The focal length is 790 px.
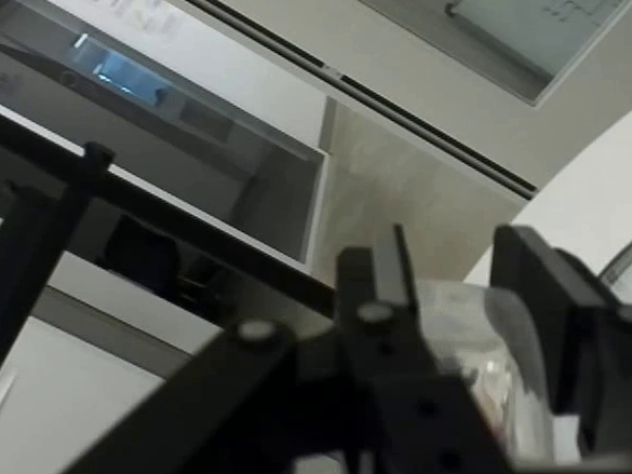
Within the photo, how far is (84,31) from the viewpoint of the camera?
442.5cm

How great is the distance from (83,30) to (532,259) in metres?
4.630

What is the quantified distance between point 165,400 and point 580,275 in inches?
3.20

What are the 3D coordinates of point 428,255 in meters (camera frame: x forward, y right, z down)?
(2.742, 0.385, 0.061)

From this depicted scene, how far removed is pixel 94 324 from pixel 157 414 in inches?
125.74

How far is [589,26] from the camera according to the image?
187.4cm

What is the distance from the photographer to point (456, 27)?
1911 millimetres

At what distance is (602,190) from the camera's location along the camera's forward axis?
0.681 meters

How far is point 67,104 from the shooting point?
162.31 inches

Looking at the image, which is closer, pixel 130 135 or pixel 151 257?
pixel 151 257

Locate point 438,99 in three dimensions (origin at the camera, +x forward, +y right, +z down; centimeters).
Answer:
(193.4, 29.9, -33.8)

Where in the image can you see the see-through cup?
(479, 307)

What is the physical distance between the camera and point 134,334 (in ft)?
10.461

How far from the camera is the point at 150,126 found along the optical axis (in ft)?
14.085

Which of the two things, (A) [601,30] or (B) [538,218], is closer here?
(B) [538,218]

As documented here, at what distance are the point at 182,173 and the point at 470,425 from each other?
4220 mm

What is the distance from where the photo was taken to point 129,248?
11.727 feet
